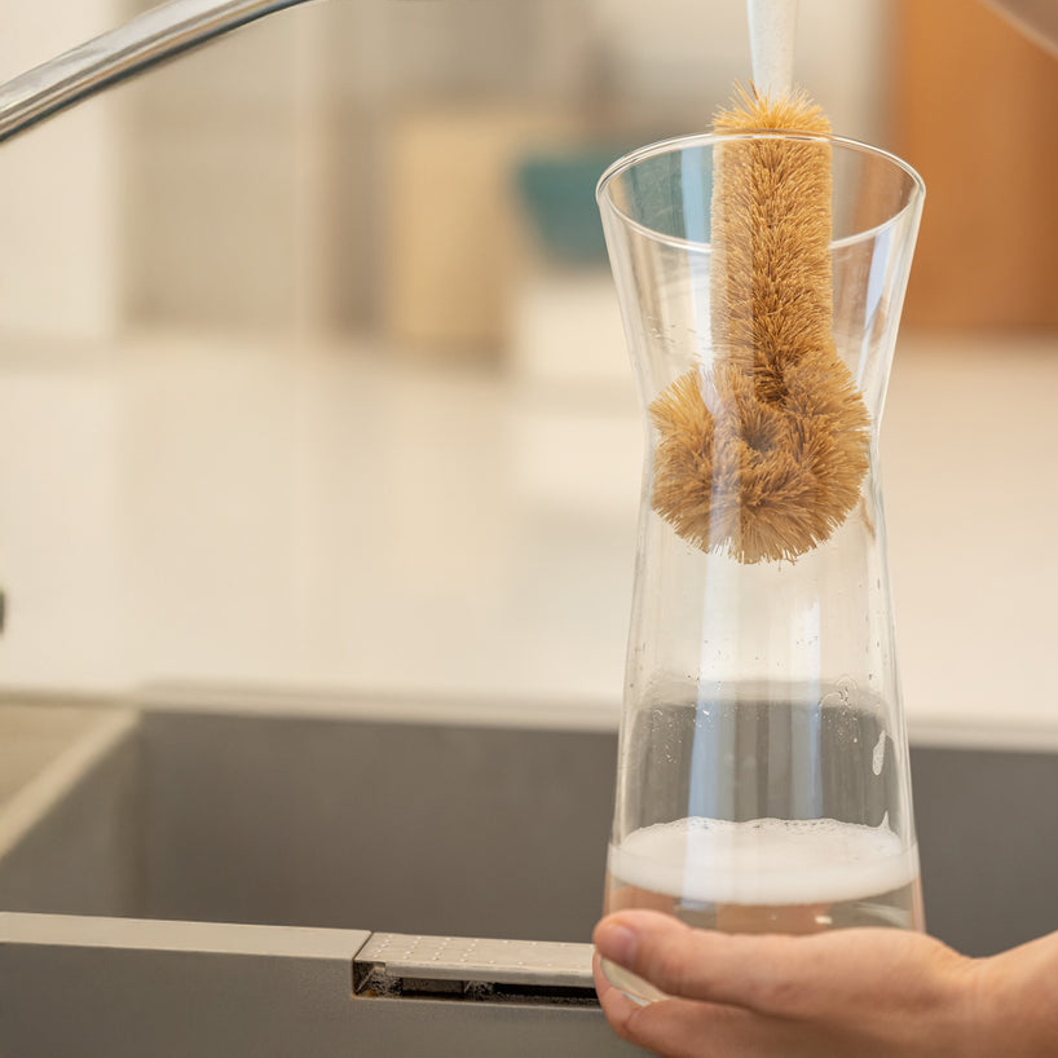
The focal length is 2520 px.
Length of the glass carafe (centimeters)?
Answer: 25.4 centimeters.
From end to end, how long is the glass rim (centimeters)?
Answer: 10.4 centimeters.
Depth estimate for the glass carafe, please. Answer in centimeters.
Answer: 79.9 centimeters.
